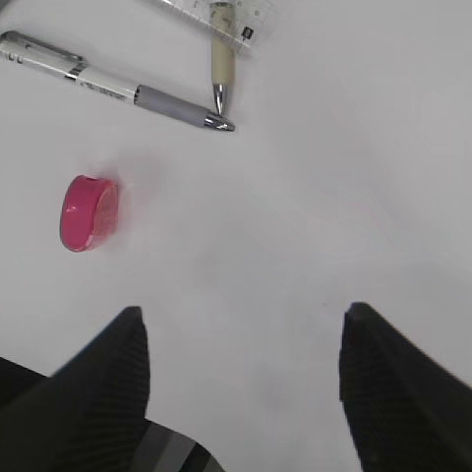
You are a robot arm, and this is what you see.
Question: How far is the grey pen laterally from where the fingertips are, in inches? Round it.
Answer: left by 3 inches

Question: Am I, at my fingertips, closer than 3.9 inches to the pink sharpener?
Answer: no

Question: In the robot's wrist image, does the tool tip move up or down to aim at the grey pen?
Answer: up

